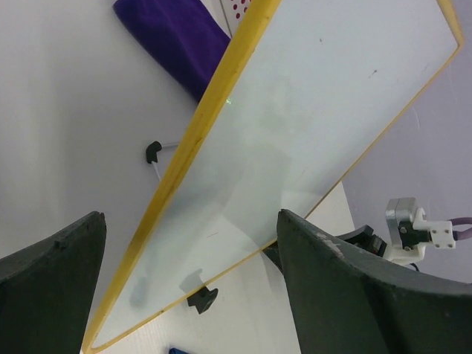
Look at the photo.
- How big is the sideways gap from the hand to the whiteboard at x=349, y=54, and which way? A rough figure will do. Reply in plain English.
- That's 7 centimeters right.
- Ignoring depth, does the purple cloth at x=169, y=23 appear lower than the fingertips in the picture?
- No.
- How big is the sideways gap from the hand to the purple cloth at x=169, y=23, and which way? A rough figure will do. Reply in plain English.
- That's 2 centimeters left.
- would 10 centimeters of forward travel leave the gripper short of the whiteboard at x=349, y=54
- no
